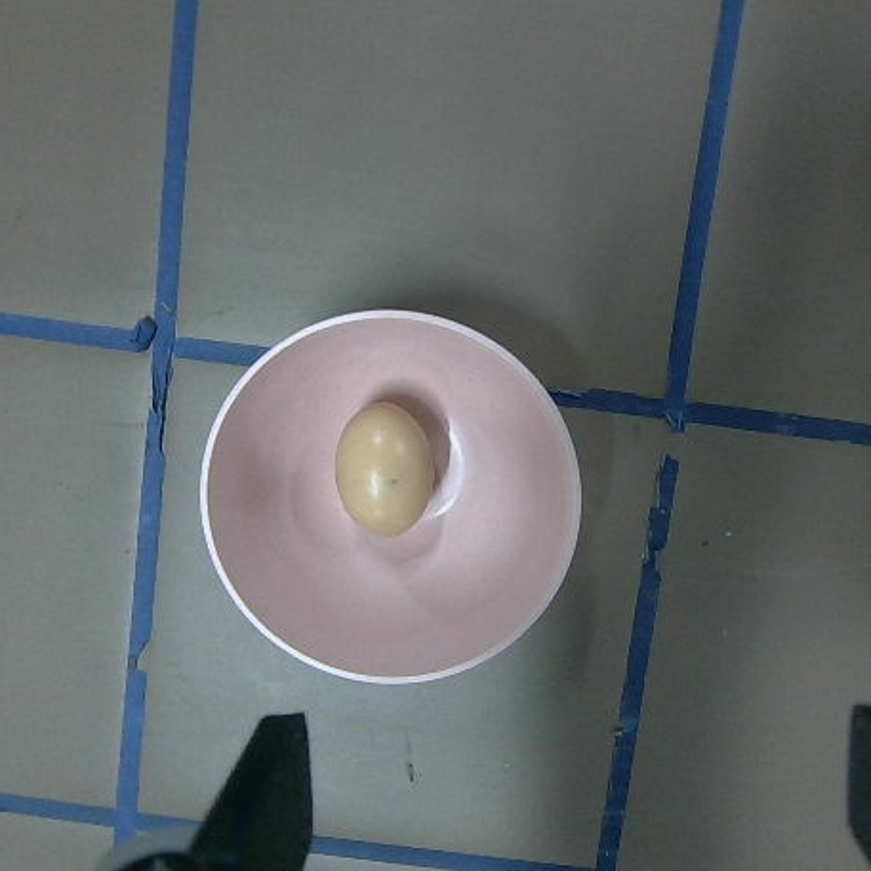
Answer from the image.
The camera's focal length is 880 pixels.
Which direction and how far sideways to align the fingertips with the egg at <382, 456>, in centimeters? Something like 6 centimeters to the left.
